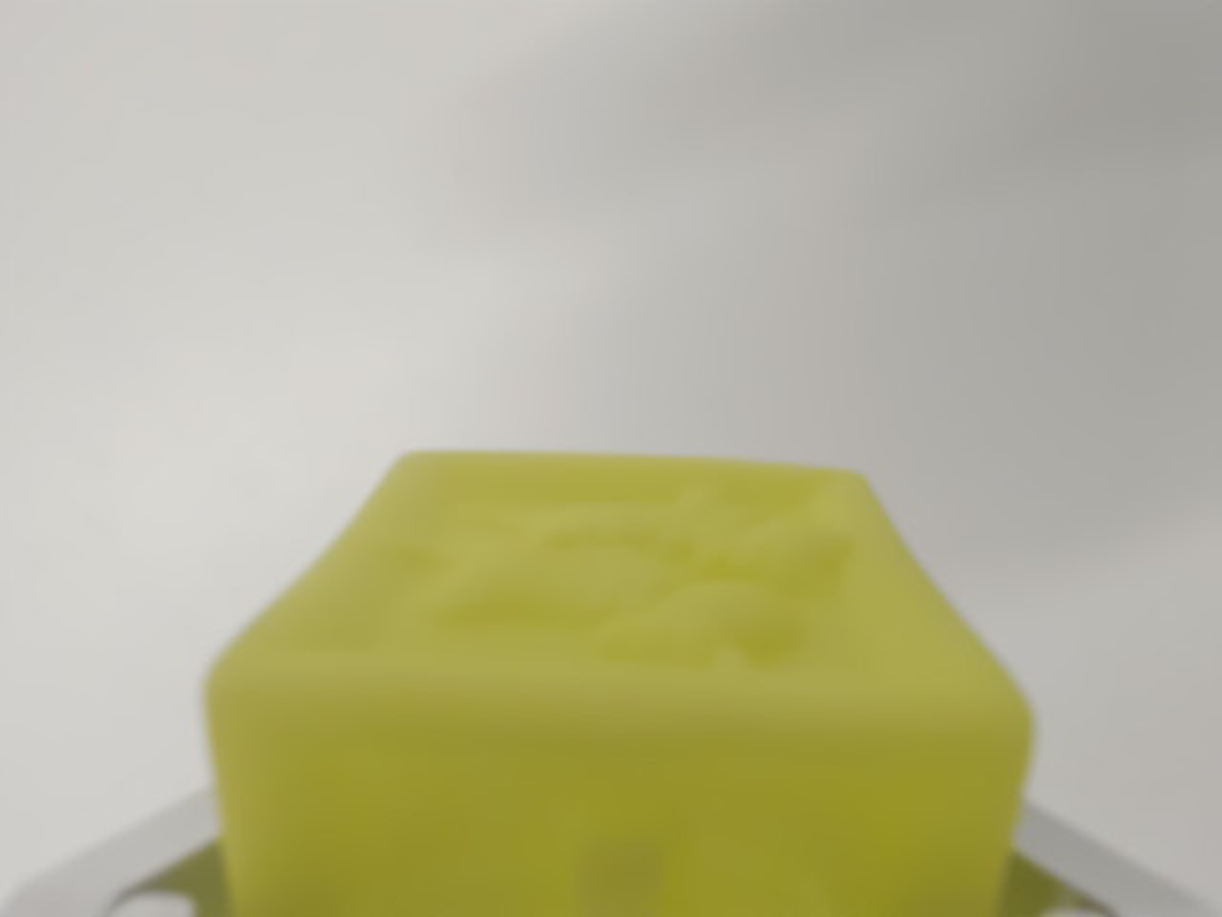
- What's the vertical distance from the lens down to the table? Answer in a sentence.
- The lens's height over the table is 12.2 inches.
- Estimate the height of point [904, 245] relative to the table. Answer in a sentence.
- Point [904, 245] is 0.0 inches above the table.
